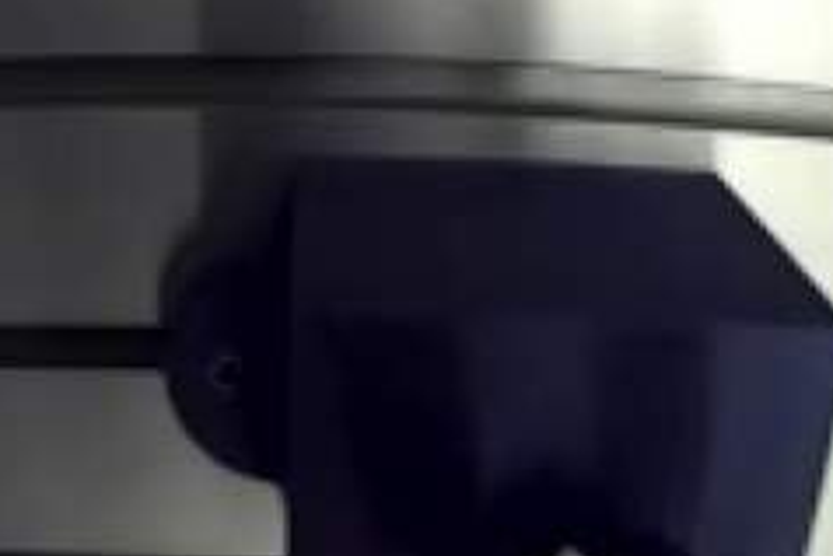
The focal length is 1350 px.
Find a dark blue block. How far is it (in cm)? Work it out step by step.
Pixel: (565, 347)
Edge pixels: (289, 442), (828, 449)
Span in the image = √((828 − 289)² + (449 − 442)²) = 539 px
Real span ≈ 7.4 cm
Distance = focal length × real span / span in the image = 1350 × 7.4 / 539 = 18.5 cm
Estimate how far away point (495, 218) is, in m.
0.201
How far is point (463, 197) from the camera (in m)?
0.210
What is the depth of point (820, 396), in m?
0.173
